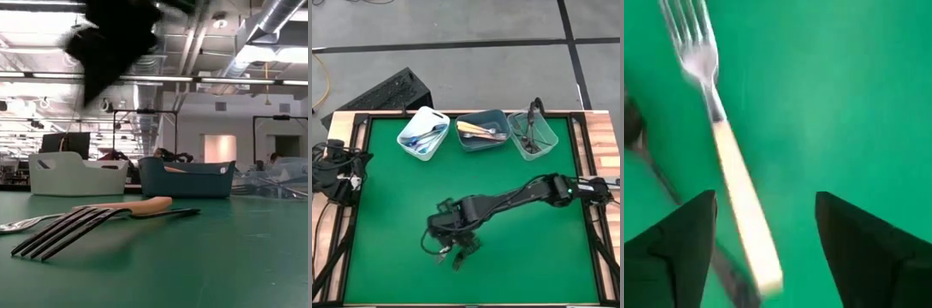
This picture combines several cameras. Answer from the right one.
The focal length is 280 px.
> Tell me if the tool tip is pointed at the yellow-orange handle at x=742, y=210 with no more than 2 cm of miss.
nope
> How far ahead along the tool axis is the yellow-orange handle at x=742, y=210 from the TCP?
Roughly 5.8 cm ahead of the tips.
